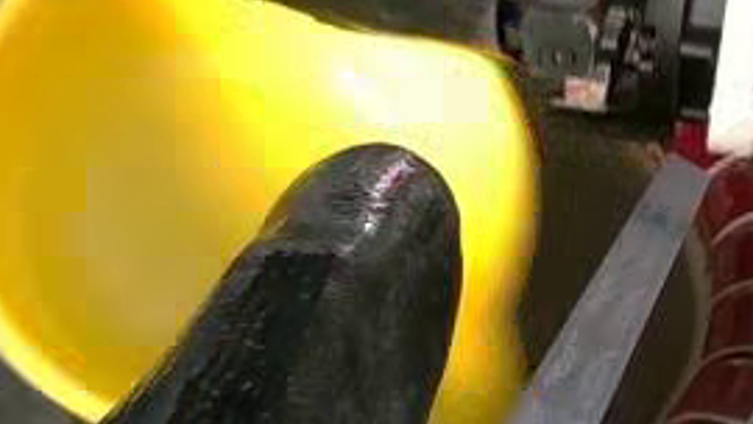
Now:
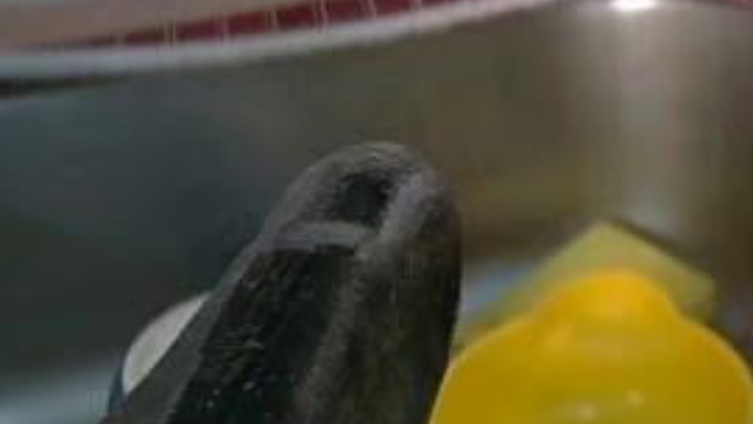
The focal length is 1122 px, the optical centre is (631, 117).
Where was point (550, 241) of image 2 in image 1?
hidden
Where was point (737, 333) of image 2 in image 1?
hidden
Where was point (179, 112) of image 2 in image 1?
out of view
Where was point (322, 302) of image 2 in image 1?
on the gripper
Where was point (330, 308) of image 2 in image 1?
on the gripper
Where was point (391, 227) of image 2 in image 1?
on the gripper
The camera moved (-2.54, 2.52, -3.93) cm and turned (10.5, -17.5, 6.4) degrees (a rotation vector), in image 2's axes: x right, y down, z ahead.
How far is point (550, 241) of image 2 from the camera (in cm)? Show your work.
In image 1: hidden, so can't triangulate
Depth by eye ≈ 51.4 cm
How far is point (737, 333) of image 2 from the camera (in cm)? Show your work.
In image 1: hidden, so can't triangulate
Depth by eye ≈ 47.9 cm
